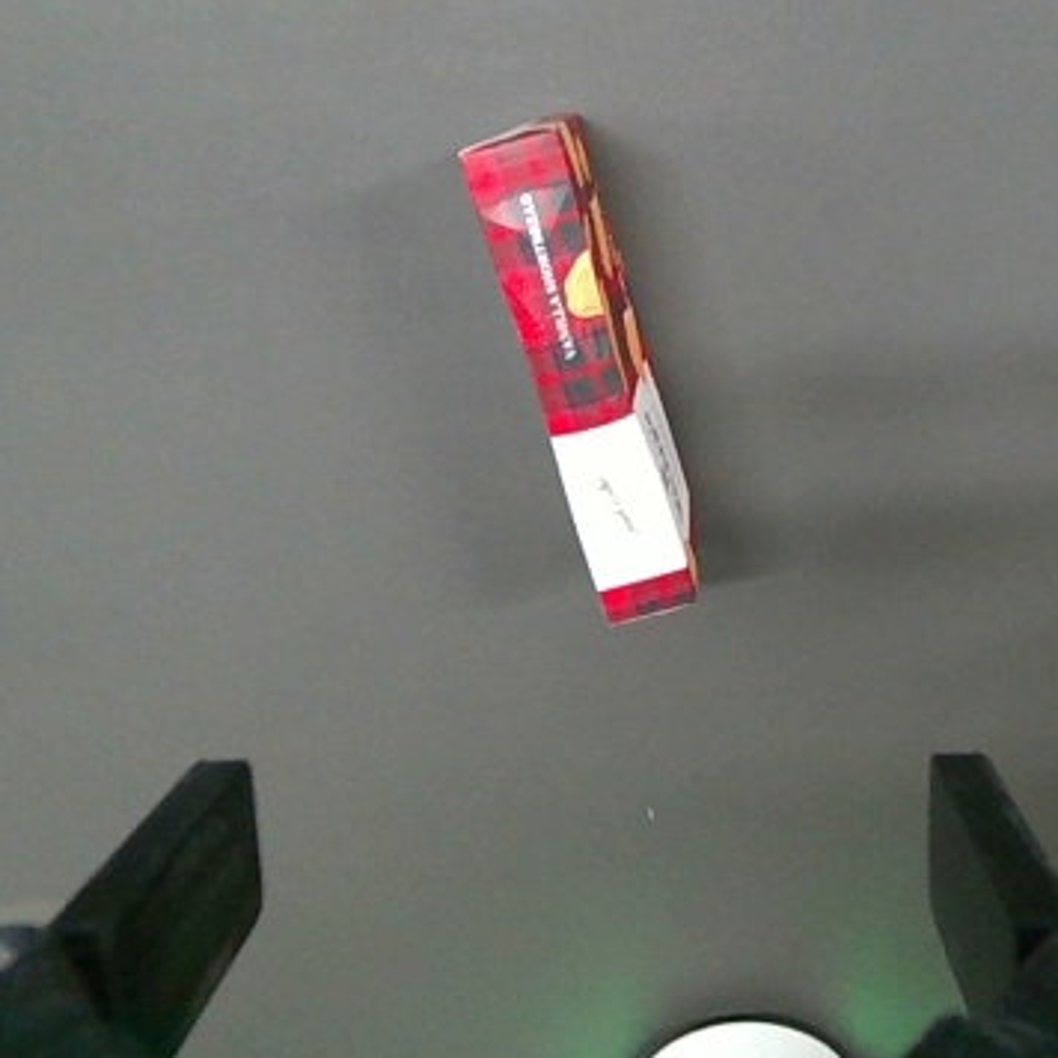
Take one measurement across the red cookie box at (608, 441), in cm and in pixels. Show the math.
Real span ≈ 21.4 cm
Edge pixels: (517, 131), (658, 610)
Apparent span = √((658 - 517)² + (610 - 131)²) = 499 px
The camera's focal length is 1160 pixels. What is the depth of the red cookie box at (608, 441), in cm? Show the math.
Distance = focal length × real span / apparent span = 1160 × 21.4 / 499 = 49.7 cm
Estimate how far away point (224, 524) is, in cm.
60.3
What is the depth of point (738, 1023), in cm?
67.9
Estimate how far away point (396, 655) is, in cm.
62.4
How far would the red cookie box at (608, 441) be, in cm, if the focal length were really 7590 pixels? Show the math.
Distance = focal length × real span / apparent span = 7590 × 21.4 / 499 = 325.5 cm
